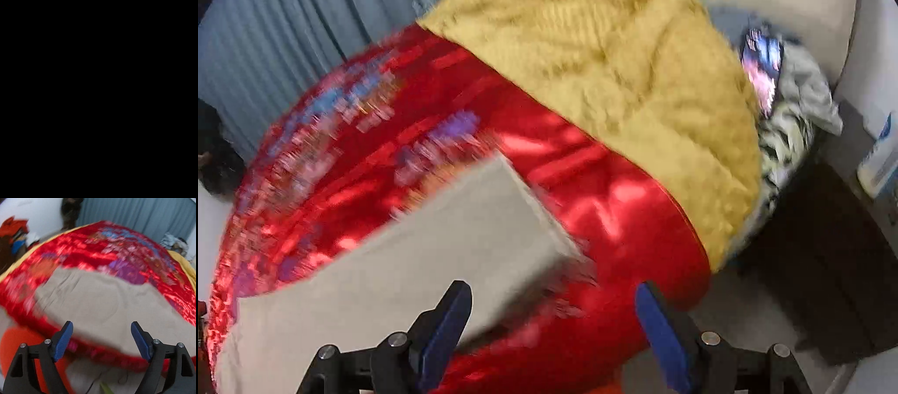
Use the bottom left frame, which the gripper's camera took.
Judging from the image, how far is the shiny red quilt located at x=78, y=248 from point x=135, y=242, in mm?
Best guess: 616 mm.
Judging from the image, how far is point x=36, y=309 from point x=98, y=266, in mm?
Best guess: 272 mm.
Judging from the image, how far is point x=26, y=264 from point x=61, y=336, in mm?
Best guess: 392 mm.
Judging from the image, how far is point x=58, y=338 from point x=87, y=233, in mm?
Best guess: 766 mm.
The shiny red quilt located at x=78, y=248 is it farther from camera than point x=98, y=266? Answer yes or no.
Yes
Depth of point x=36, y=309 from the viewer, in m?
Its depth is about 0.193 m.
